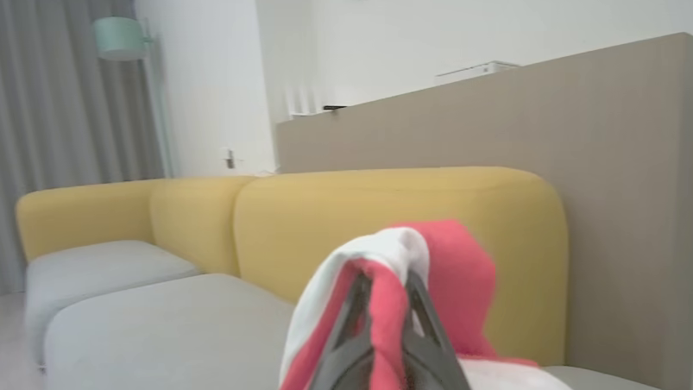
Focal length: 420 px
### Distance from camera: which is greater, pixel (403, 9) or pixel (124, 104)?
Pixel (124, 104).

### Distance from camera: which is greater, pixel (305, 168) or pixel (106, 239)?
Pixel (106, 239).

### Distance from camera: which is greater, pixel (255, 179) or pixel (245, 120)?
Pixel (245, 120).

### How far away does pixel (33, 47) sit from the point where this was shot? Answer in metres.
3.00 m.

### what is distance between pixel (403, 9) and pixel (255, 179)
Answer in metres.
0.80 m.

